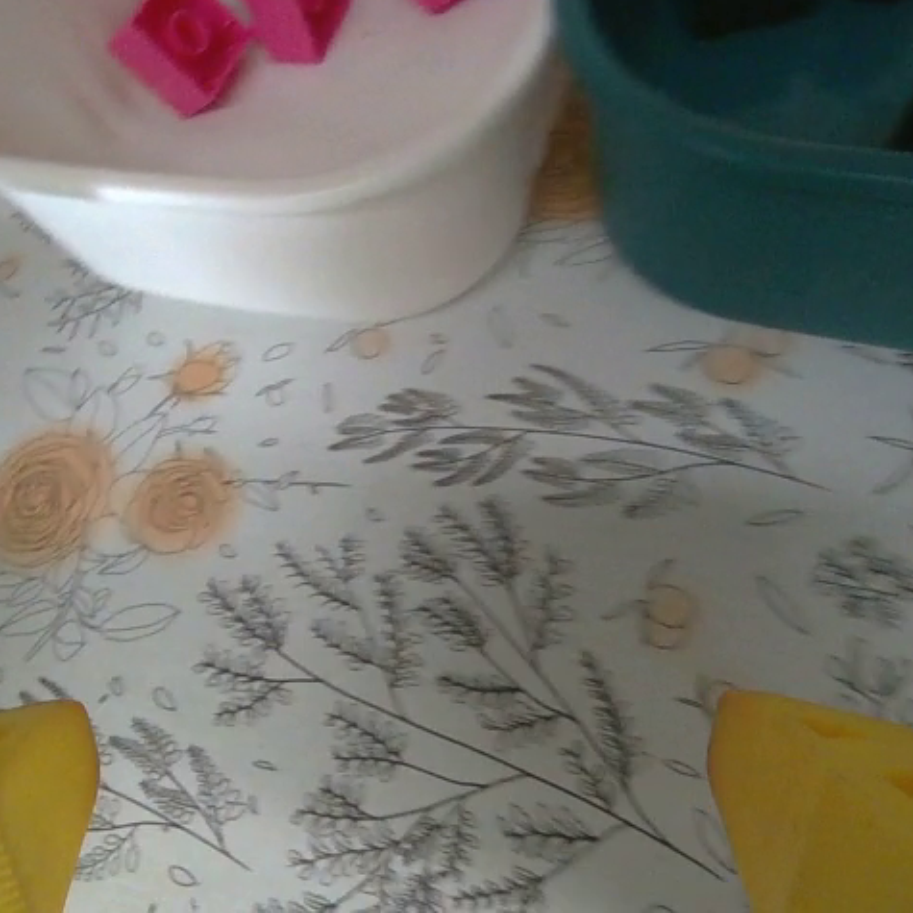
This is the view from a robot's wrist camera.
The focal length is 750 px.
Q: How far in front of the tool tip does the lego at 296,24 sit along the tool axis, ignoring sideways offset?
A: Around 20 centimeters to go.
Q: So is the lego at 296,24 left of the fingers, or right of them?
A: Confirmed: left.
